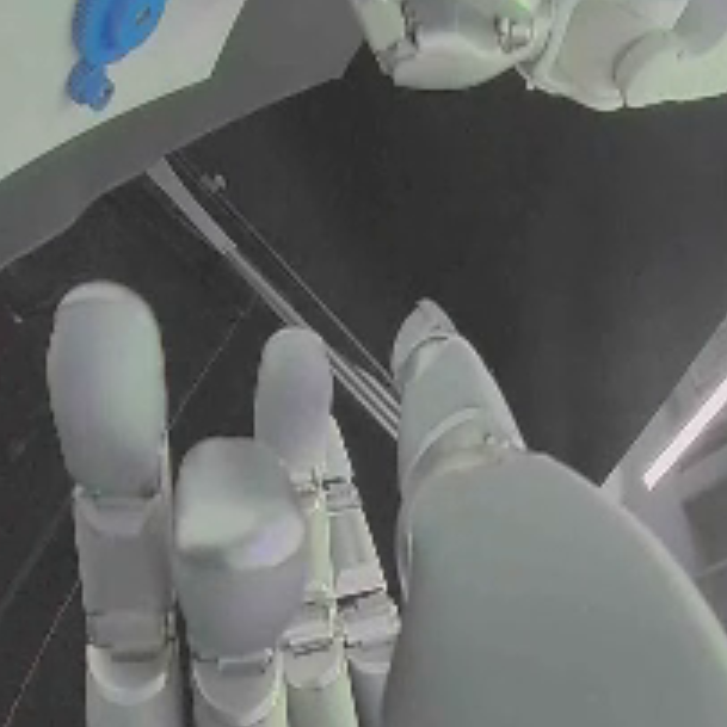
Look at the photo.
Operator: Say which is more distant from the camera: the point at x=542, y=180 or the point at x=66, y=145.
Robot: point at x=542, y=180
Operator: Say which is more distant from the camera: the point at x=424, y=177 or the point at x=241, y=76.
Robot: point at x=424, y=177
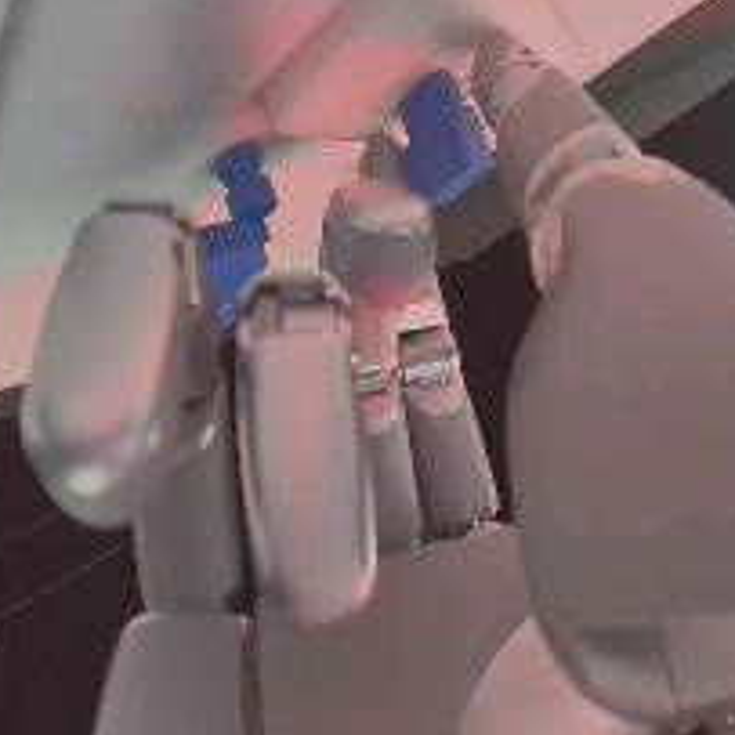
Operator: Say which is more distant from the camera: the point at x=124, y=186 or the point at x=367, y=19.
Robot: point at x=124, y=186
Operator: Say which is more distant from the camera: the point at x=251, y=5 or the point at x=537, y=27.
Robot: point at x=537, y=27
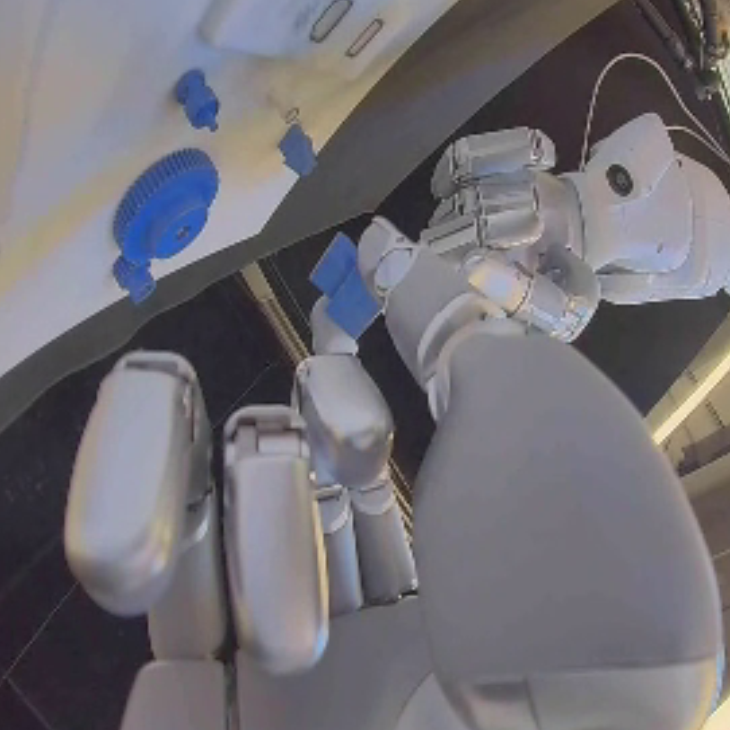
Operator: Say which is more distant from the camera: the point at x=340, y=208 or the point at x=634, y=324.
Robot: point at x=634, y=324
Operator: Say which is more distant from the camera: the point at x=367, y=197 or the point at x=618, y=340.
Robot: point at x=618, y=340
